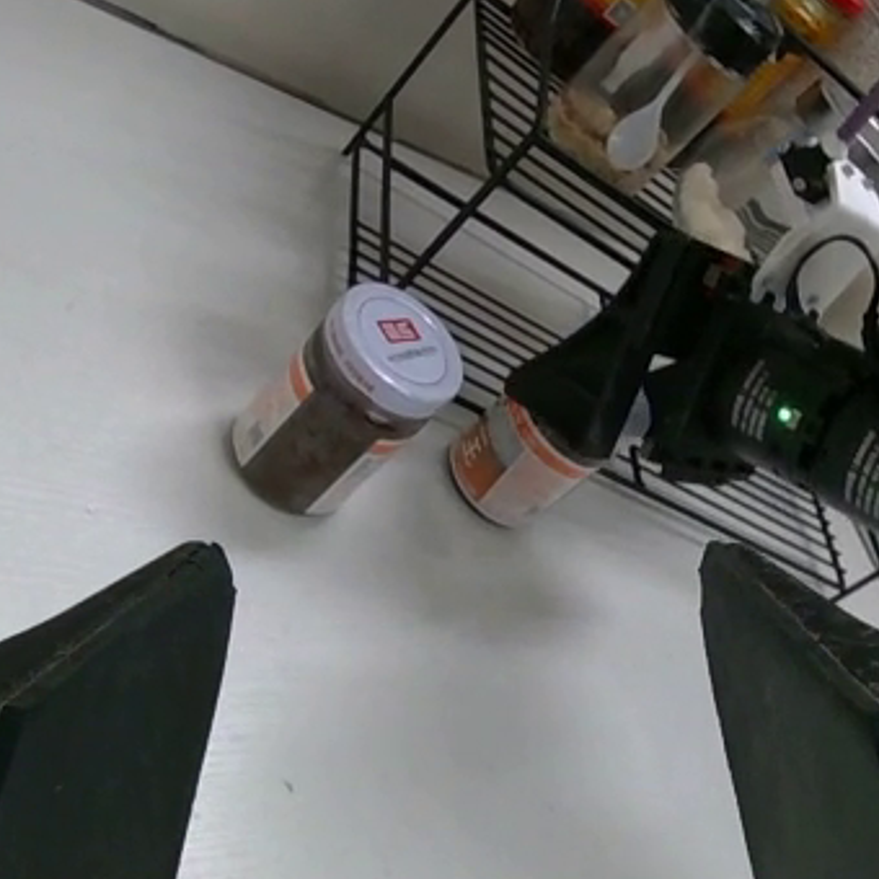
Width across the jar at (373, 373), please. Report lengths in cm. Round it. 5 cm
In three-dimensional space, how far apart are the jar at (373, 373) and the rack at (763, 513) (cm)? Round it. 44 cm
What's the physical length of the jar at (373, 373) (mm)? 108 mm
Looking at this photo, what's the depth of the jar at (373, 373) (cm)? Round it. 39 cm
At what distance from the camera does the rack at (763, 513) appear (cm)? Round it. 74 cm
